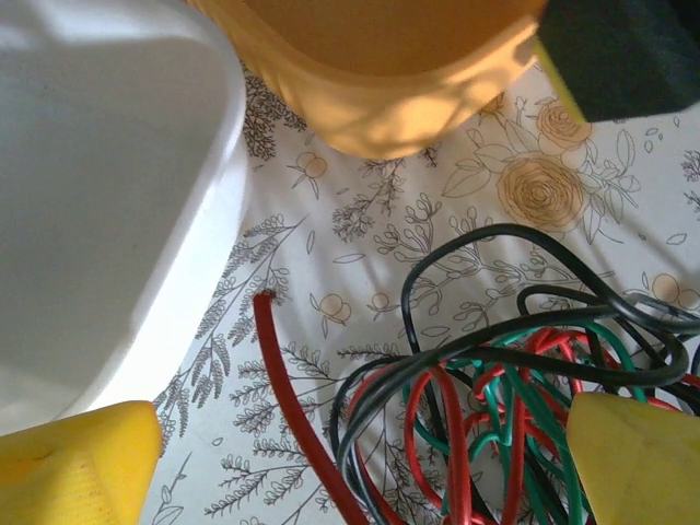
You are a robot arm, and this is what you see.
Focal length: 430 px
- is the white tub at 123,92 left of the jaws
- Yes.
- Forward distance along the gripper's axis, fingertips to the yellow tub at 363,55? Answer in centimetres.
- ~17.0 centimetres.
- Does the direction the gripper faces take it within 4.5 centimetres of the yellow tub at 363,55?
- No.
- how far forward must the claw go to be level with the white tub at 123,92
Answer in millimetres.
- ~145 millimetres.
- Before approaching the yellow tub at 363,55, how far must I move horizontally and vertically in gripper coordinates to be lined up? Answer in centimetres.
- Right 0.3 centimetres, up 7.3 centimetres.
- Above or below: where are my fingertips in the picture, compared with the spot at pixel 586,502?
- Above.
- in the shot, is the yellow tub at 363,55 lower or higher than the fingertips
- Higher.
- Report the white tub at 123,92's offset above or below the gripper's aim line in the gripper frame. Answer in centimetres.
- Up 5.7 centimetres.
